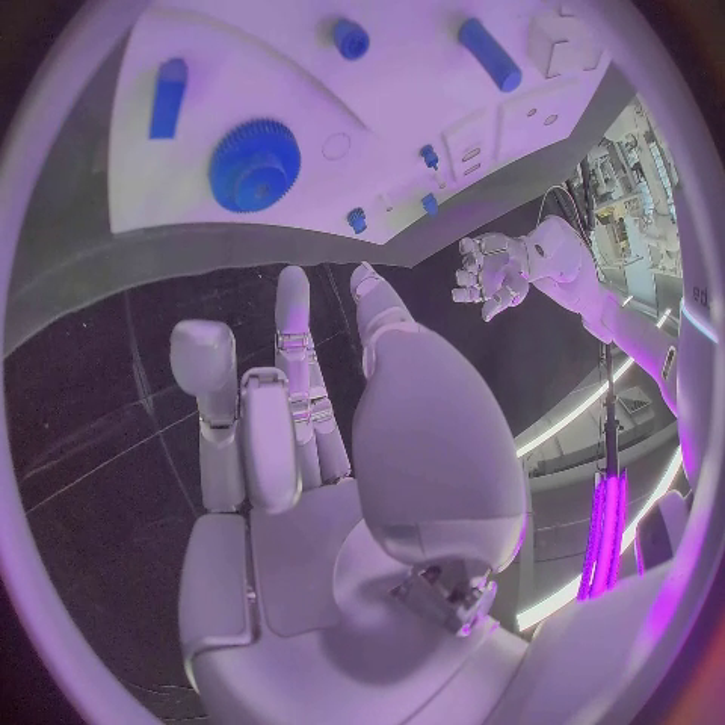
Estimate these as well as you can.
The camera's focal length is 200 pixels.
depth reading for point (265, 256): 21.9 cm
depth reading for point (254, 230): 16.4 cm
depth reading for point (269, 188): 10.3 cm
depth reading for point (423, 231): 40.6 cm
